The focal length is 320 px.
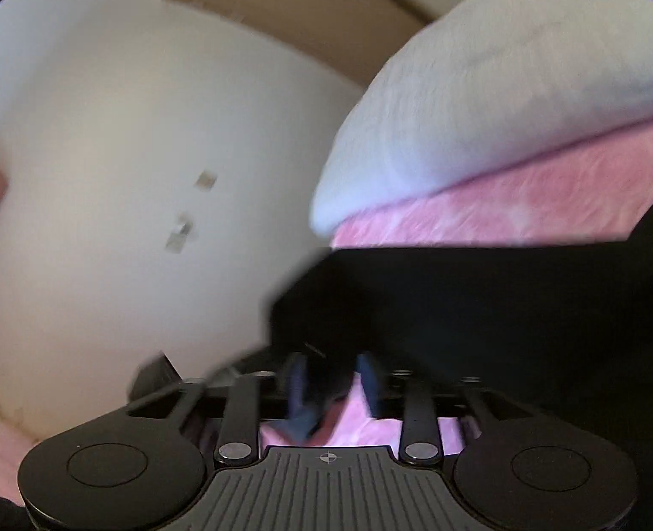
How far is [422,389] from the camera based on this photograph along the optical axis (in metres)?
0.082

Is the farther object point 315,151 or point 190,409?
point 315,151

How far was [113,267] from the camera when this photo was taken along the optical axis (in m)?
1.380

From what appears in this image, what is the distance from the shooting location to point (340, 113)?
193.6cm

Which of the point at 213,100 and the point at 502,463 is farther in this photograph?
the point at 213,100

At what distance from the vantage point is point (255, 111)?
1698 mm

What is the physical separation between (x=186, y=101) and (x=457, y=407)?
6.317 feet

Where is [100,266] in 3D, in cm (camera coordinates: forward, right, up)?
(134.5, -118.0, 1.5)

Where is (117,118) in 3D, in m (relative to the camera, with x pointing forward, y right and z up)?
(1.333, -1.156, 0.835)

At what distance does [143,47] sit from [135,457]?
216.9 cm

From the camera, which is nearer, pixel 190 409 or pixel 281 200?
pixel 190 409

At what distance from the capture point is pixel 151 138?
1.437 meters

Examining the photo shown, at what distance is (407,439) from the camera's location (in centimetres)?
6.0

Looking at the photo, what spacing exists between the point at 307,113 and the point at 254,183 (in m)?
0.585

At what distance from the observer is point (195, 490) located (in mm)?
43

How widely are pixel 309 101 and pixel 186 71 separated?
0.801 m

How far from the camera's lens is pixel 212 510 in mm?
39
